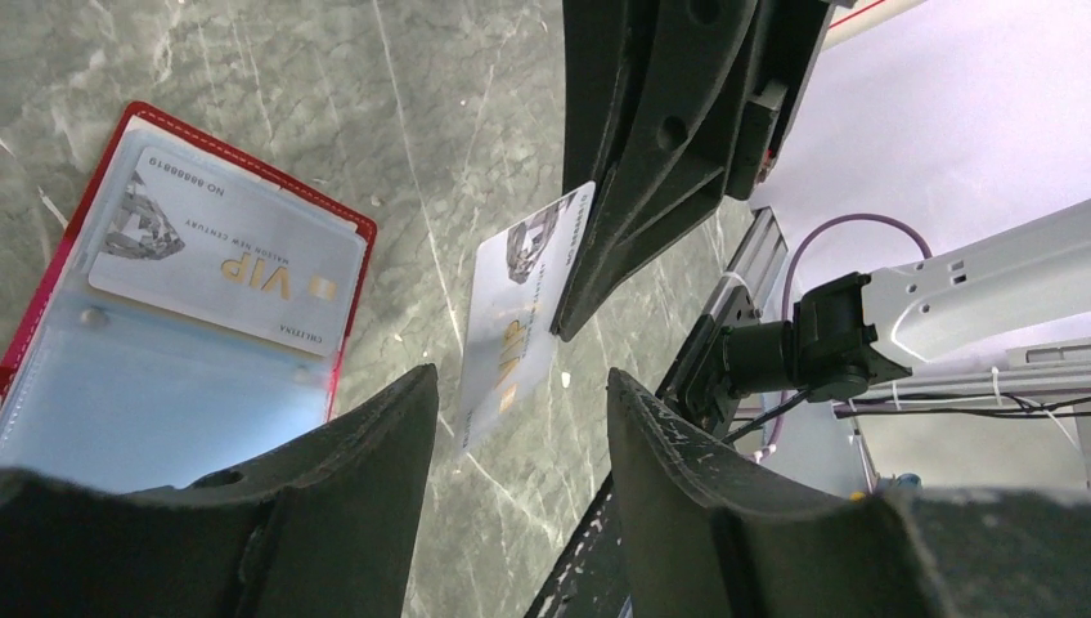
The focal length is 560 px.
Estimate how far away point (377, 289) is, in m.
0.267
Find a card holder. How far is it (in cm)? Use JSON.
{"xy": [153, 395], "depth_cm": 19.2}
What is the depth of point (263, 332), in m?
0.217
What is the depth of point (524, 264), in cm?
15.0
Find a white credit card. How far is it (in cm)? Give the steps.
Position in the image: (218, 254)
Opposite edges: (210, 322), (251, 187)
Size in the image = √((251 − 210)² + (322 − 187)²) = 141 px
Real size ≈ 5.6 cm
Distance from the camera = focal length × real size ÷ size in the image = 560 × 5.6 ÷ 141 = 22.2 cm
